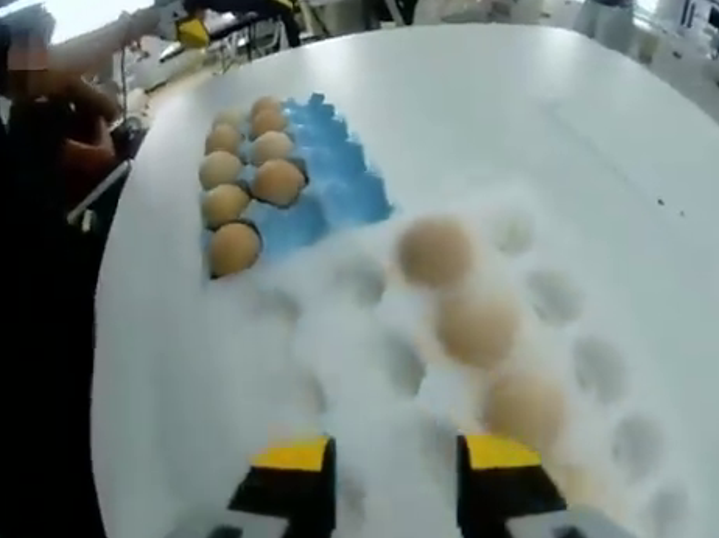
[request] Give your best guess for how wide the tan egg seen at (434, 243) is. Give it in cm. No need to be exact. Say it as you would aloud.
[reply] four centimetres
